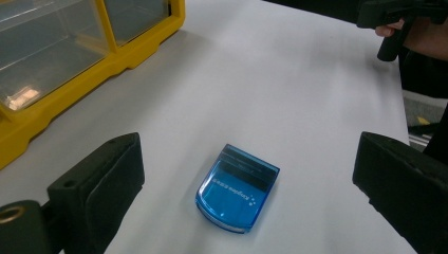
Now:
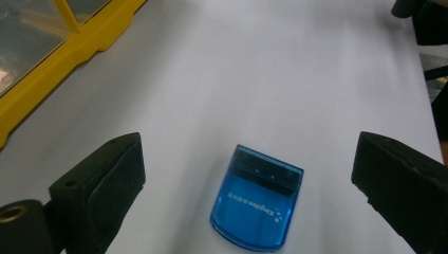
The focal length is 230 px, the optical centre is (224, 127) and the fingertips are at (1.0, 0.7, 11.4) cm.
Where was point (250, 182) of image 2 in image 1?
[233, 173]
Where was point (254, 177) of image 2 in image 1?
[236, 170]
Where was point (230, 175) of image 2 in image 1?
[217, 166]
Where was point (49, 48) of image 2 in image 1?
[92, 61]
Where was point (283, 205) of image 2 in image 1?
[258, 193]
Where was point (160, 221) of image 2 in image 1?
[154, 199]
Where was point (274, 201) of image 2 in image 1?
[250, 189]
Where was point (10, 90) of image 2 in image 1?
[54, 90]
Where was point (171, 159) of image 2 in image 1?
[172, 153]
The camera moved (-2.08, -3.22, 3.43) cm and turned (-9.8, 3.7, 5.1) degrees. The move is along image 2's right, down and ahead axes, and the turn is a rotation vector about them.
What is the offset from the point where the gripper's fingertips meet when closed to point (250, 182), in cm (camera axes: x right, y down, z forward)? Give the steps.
Match in image 1: (233, 173)
Lens distortion: small
Without the rotation = (233, 173) rotated by (9.8, -3.7, -5.1) degrees = (220, 133)
Parallax in y = 133 - 182 = -49 px
Pixels from centre = 133 - 127 = 6 px
Depth = (focal length * move down - pixels from centre * move ahead) / parallax = (230 * (-3.22) - 6 * 3.43) / (-49) = (-740.6 - 20.58) / (-49) = -761.18 / (-49) = 15.5 cm
Right of the camera = (x - centre x) * depth / focal length = (250 - 224) * 15.5 / 230 = 1.8 cm
Down from the camera = (y - centre y) * depth / focal length = (182 - 127) * 15.5 / 230 = 3.7 cm
From the fingertips = (right, down, depth) - fingertips = (1.8, 3.7, 15.5) - (1.0, 0.7, 11.4) = (0.8, 3.0, 4.1) cm
Between the fingers? no
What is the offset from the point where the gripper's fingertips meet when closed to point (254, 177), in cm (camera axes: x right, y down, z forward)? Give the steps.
Match in image 1: (236, 170)
Lens distortion: small
Without the rotation = (236, 170) rotated by (9.8, -3.7, -5.1) degrees = (223, 130)
Parallax in y = 130 - 177 = -47 px
Pixels from centre = 130 - 127 = 3 px
Depth = (focal length * move down - pixels from centre * move ahead) / parallax = (230 * (-3.22) - 3 * 3.43) / (-47) = (-740.6 - 10.29) / (-47) = -750.89 / (-47) = 16.0 cm
Right of the camera = (x - centre x) * depth / focal length = (254 - 224) * 16.0 / 230 = 2.1 cm
Down from the camera = (y - centre y) * depth / focal length = (177 - 127) * 16.0 / 230 = 3.5 cm
From the fingertips = (right, down, depth) - fingertips = (2.1, 3.5, 16.0) - (1.0, 0.7, 11.4) = (1.1, 2.8, 4.6) cm
Between the fingers? no
